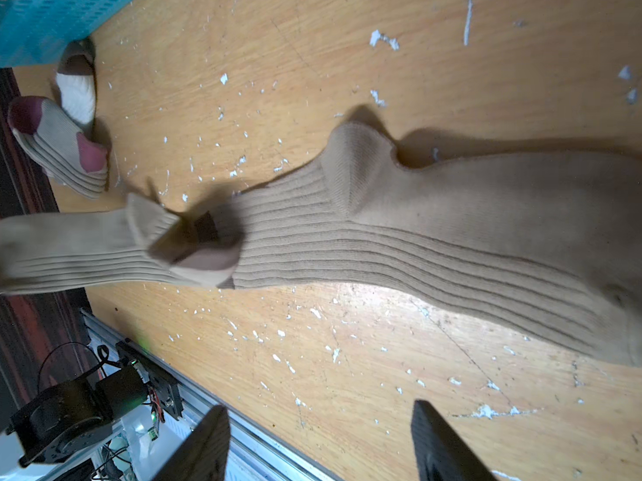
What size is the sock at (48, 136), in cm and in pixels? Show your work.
Actual size ≈ 15.6 cm
Edges: (11, 102), (105, 187)
Size in the image = √((105 - 11)² + (187 - 102)²) = 127 px
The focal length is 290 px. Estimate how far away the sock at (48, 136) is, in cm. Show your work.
Distance = focal length × actual size / size in the image = 290 × 15.6 / 127 = 35.6 cm
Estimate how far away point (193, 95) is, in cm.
23.2
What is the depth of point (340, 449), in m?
0.24
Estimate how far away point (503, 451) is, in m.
0.16
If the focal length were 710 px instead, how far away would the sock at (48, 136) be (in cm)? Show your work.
Distance = focal length × actual size / size in the image = 710 × 15.6 / 127 = 87.2 cm
